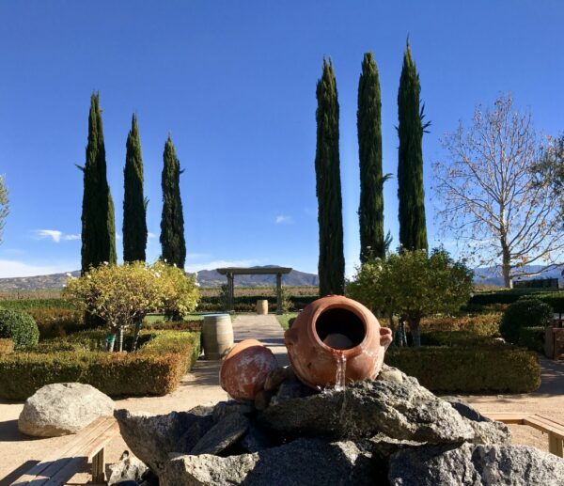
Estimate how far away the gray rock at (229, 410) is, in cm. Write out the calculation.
Edges: (211, 412), (252, 405)
Actual size ~ 31.7 cm
Size in pixels = sqrt((252 - 211)**2 + (412 - 405)**2) = 42 px
Focal length ~ 500 px
Distance = focal length * actual size / size in pixels = 500 * 31.7 / 42 = 377.4 cm
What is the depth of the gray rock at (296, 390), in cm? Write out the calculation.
Edges: (271, 399), (316, 392)
Actual size ~ 32.1 cm
Size in pixels = sqrt((316 - 271)**2 + (399 - 392)**2) = 46 px
Distance = focal length * actual size / size in pixels = 500 * 32.1 / 46 = 348.9 cm
